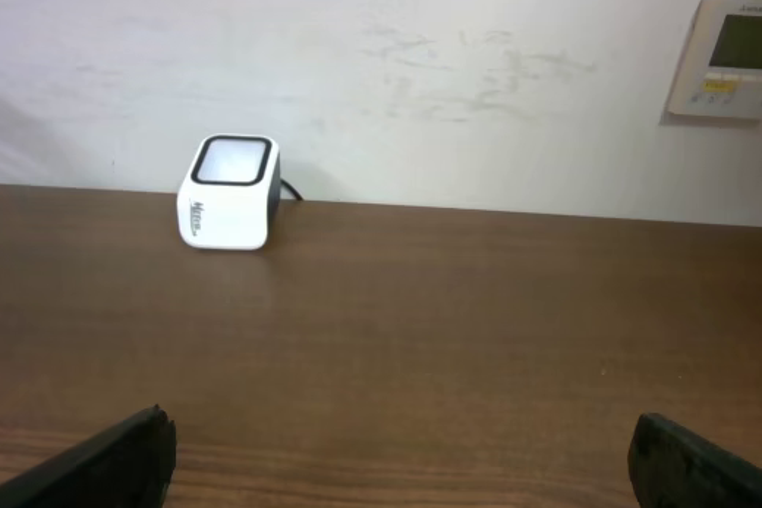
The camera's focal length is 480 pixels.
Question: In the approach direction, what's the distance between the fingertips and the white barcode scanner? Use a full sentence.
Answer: Along the gripper's pointing direction, the white barcode scanner lies ahead of the fingertips by 0.391 m.

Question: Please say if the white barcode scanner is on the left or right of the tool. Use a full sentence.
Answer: The side of the gripper that the white barcode scanner is on is the left.

